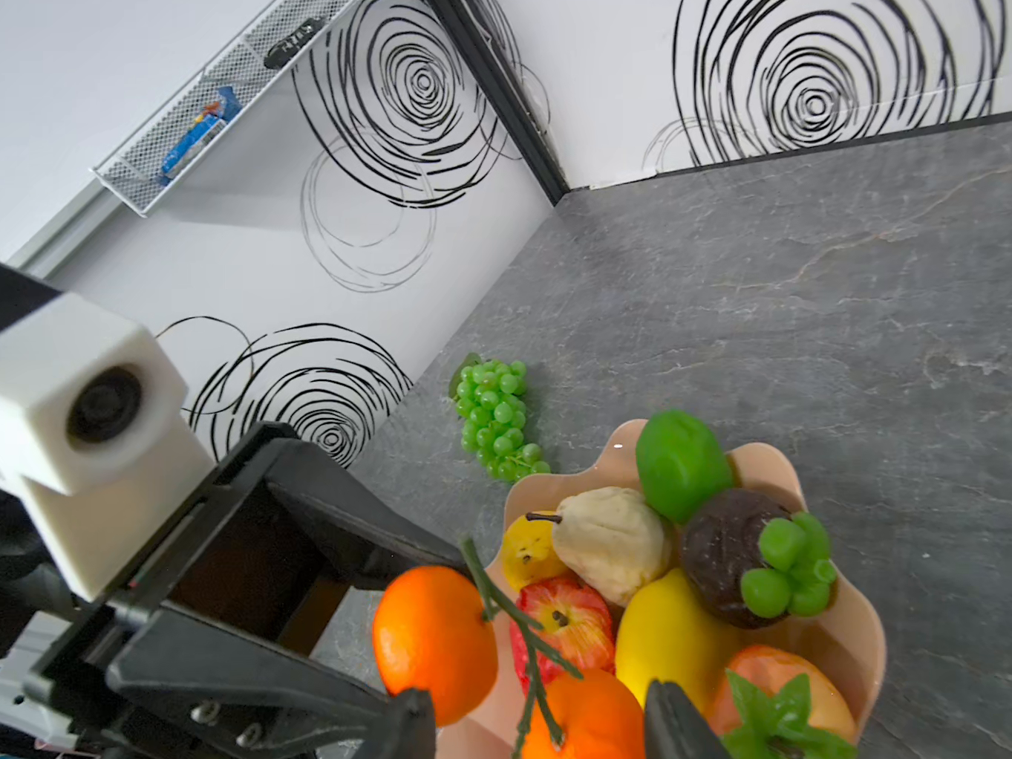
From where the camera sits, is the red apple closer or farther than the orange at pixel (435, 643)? farther
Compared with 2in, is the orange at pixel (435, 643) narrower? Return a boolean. true
